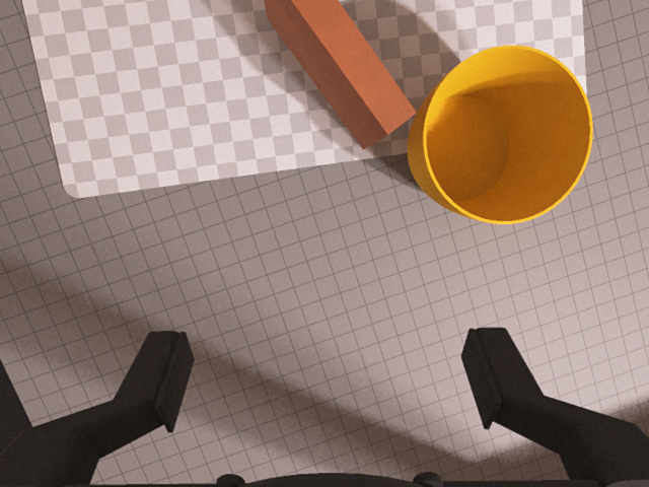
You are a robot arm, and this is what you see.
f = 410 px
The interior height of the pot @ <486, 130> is 9.9 cm.
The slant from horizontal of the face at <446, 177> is 0°.
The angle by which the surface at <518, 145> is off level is 75°.
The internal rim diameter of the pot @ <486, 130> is 13.3 cm.
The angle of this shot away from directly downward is 8°.
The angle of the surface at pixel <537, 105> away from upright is 8°.
